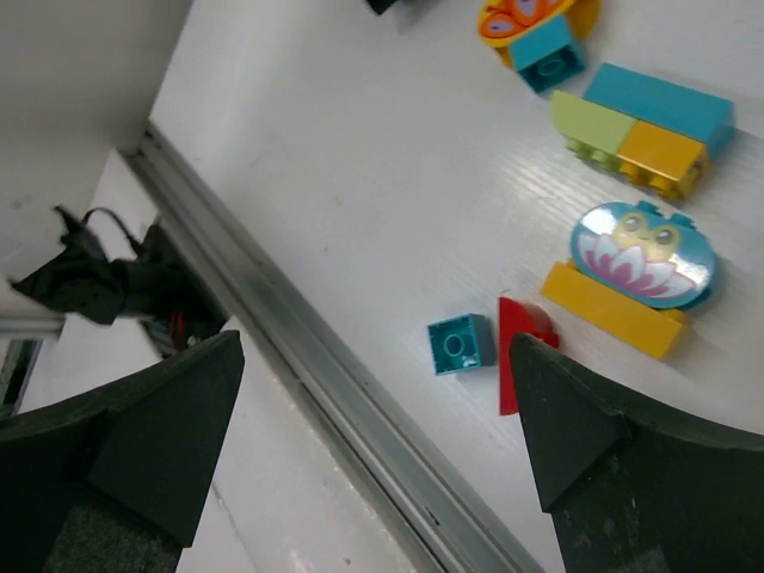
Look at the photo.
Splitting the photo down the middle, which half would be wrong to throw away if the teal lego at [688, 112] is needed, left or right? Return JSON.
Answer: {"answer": "right"}
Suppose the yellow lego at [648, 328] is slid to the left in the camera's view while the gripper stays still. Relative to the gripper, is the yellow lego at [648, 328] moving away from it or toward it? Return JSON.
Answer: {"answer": "toward it"}
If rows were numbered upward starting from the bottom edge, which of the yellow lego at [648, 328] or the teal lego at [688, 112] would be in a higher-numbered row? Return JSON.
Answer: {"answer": "the teal lego"}
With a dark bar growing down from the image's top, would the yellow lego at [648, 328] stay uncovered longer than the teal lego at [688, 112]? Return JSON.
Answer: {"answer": "yes"}
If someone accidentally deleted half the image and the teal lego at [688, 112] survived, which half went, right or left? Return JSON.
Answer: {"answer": "left"}
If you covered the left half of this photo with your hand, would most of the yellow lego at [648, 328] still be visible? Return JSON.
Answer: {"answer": "yes"}
